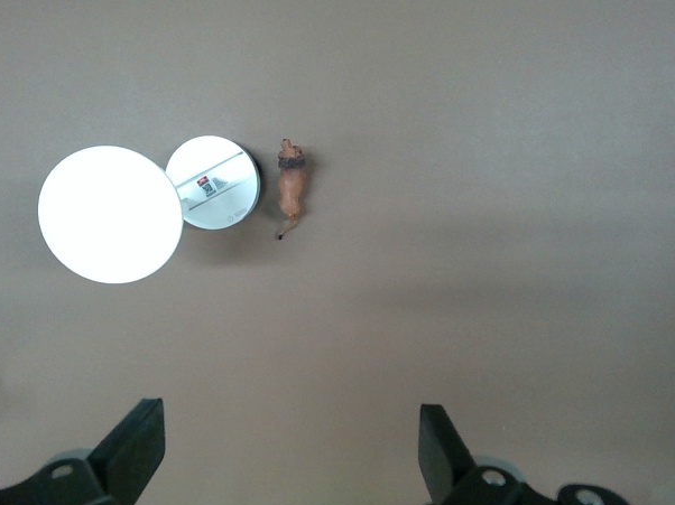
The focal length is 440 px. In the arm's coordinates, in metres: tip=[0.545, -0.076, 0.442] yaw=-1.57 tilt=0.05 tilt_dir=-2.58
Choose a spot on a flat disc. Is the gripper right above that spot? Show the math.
Flat disc: at (109, 215)
Going straight down, the gripper lands at: (304, 268)
Gap right in the image: about -0.164 m
Gap up in the image: about 0.080 m
Image right, in the arm's axes = (cos(yaw), sin(yaw)) = (cos(-1.57), sin(-1.57)) = (0.001, -1.000)
Image up, in the arm's axes = (-sin(yaw), cos(yaw)) = (1.000, 0.001)
Move = gap right * image right + gap up * image up = -0.164 * (0.001, -1.000) + 0.080 * (1.000, 0.001) = (0.080, 0.164) m
Goal = tip + move = (0.545, -0.076) + (0.080, 0.164) = (0.625, 0.088) m
Distance to move = sqrt(0.080^2 + 0.164^2) = 0.182 m
Lined up (within 0.02 m)? 0.182 >= 0.02, so no
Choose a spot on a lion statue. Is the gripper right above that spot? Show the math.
Lion statue: at (290, 187)
Going straight down, the gripper lands at: (304, 268)
Gap right in the image: about -0.014 m
Gap up in the image: about 0.109 m
Image right, in the arm's axes = (cos(yaw), sin(yaw)) = (cos(-1.57), sin(-1.57)) = (0.001, -1.000)
Image up, in the arm's axes = (-sin(yaw), cos(yaw)) = (1.000, 0.001)
Move = gap right * image right + gap up * image up = -0.014 * (0.001, -1.000) + 0.109 * (1.000, 0.001) = (0.109, 0.014) m
Goal = tip + move = (0.545, -0.076) + (0.109, 0.014) = (0.654, -0.062) m
Distance to move = sqrt(0.109^2 + 0.014^2) = 0.110 m
Lined up (within 0.02 m)? 0.110 >= 0.02, so no
